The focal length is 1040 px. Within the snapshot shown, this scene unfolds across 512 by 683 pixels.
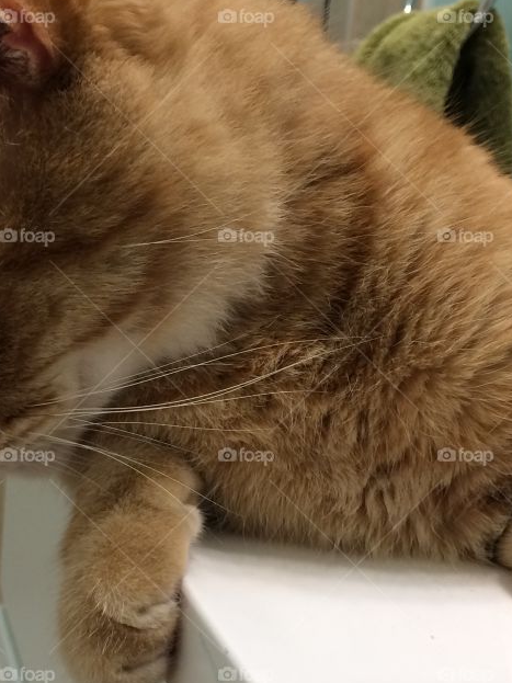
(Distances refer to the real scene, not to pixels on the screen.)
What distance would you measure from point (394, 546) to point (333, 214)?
0.59ft

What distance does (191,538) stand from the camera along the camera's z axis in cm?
49

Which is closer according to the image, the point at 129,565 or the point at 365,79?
the point at 129,565

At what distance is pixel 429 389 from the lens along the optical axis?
53 cm

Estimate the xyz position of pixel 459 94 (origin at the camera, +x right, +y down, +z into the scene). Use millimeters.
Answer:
(191, -231, 998)

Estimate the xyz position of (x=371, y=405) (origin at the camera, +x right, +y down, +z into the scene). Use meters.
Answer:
(0.06, 0.03, 0.53)

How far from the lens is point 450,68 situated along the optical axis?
3.14 feet

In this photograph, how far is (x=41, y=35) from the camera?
1.70ft

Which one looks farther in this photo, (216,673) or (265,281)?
(265,281)

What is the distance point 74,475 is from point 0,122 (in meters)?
0.20

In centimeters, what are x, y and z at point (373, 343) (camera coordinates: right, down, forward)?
(6, 0, 54)

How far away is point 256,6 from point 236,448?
30 centimetres

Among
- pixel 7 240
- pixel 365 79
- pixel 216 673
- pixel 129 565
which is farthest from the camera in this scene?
pixel 365 79

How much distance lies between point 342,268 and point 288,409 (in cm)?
8

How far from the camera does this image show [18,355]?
1.87ft

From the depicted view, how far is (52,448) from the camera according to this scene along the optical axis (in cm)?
60

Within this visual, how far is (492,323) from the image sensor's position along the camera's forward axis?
0.54 metres

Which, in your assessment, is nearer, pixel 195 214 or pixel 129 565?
pixel 129 565

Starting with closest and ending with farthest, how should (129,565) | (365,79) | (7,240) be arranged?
(129,565) < (7,240) < (365,79)

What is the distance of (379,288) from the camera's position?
55 cm

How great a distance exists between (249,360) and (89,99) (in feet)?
0.54

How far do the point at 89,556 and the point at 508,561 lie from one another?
0.66ft

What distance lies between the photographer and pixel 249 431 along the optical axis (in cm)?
54
